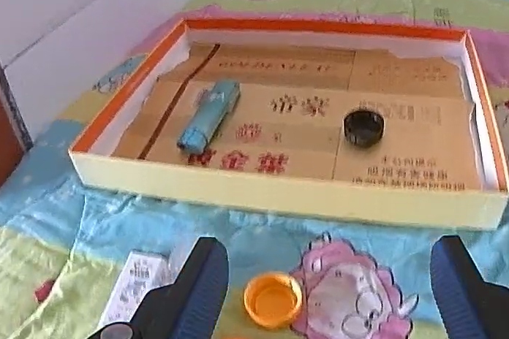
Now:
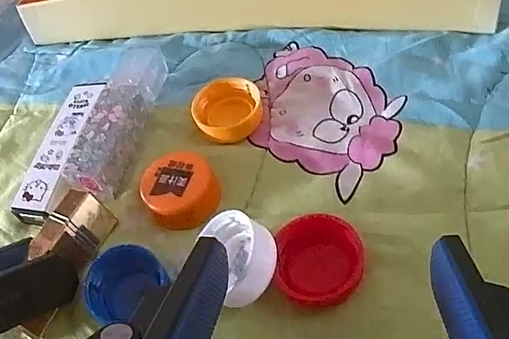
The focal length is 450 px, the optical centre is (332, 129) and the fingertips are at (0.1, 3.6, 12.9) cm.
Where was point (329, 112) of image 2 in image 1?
[355, 308]
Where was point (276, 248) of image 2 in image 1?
out of view
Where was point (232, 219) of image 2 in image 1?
out of view
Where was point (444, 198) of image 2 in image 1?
out of view
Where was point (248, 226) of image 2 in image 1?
out of view
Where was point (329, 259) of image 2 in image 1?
out of view
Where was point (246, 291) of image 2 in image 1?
out of view
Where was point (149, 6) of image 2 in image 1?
[200, 185]
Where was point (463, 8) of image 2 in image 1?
[471, 211]
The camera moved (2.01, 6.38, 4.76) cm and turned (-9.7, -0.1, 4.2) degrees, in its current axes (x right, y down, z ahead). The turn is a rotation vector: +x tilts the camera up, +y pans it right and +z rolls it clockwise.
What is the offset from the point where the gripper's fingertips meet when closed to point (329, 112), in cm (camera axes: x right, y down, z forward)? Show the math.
In image 1: (355, 308)
Lens distortion: too large to triangulate
Depth by eye ≈ 19.8 cm
Right of the camera = (x - centre x) × depth / focal length = (329 - 332) × 19.8 / 450 = -0.1 cm
Down from the camera = (y - centre y) × depth / focal length = (112 - 129) × 19.8 / 450 = -0.7 cm
From the fingertips = (right, down, depth) - fingertips = (-0.1, -0.7, 19.8) - (0.1, 3.6, 12.9) = (-0.2, -4.3, 6.9) cm
Would the fingertips close on that exact spot? no
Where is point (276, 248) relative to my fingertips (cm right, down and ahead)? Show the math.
In image 1: out of view, so can't triangulate
Depth by eye ≈ 13.9 cm
Right of the camera = (x - centre x) × depth / focal length = (276 - 332) × 13.9 / 450 = -1.7 cm
Down from the camera = (y - centre y) × depth / focal length = (248 - 129) × 13.9 / 450 = 3.7 cm
From the fingertips = (right, down, depth) - fingertips = (-1.7, 3.7, 13.9) - (0.1, 3.6, 12.9) = (-1.8, 0.1, 1.0) cm
Would the fingertips close on that exact spot? maybe
